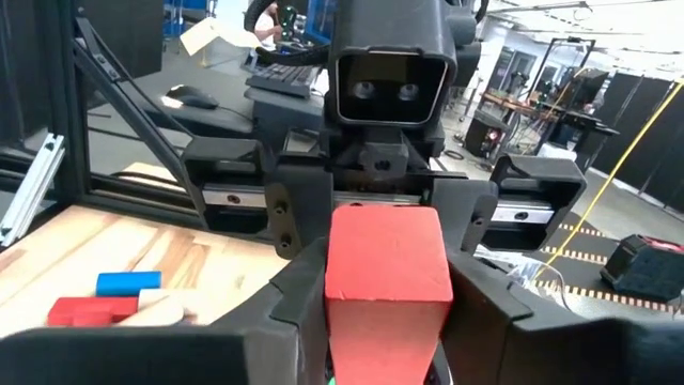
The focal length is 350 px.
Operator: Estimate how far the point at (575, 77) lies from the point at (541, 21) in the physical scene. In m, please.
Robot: I'd say 0.900 metres.
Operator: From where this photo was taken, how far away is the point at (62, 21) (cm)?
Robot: Estimated at 40.1 centimetres.
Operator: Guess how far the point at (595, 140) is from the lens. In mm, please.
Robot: 4639 millimetres, roughly.
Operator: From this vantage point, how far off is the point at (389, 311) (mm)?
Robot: About 82 millimetres from the camera.
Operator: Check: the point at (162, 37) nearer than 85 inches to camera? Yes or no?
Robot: No
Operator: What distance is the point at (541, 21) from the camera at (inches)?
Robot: I'd estimate 182.3 inches.
